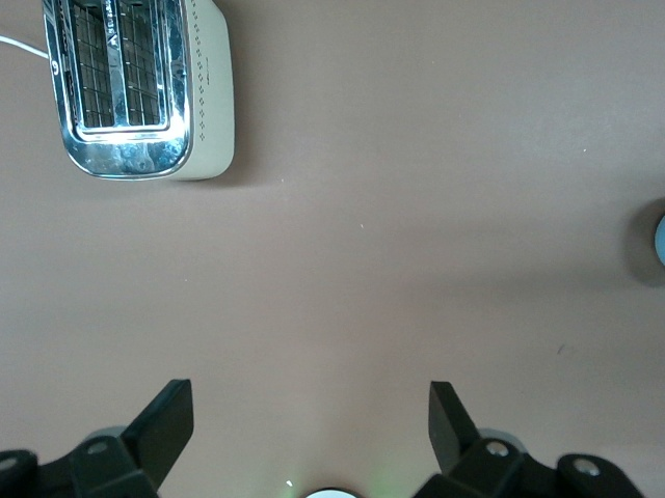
<question>Less than 1.5 m between the lens and the spot at pixel x=149, y=303? Format: JSON</question>
<answer>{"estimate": true}</answer>
<question>Report the depth value at the spot at pixel x=552, y=211. Answer in m. Format: JSON</question>
<answer>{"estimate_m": 0.600}</answer>
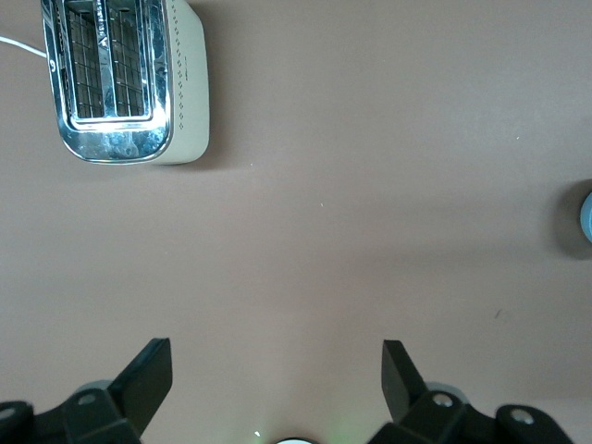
<question>Less than 1 m between the lens and the spot at pixel x=388, y=117? Format: JSON</question>
<answer>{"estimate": true}</answer>
<question>Report the depth value at the spot at pixel x=301, y=252. Answer in m. Format: JSON</question>
<answer>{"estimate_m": 0.643}</answer>
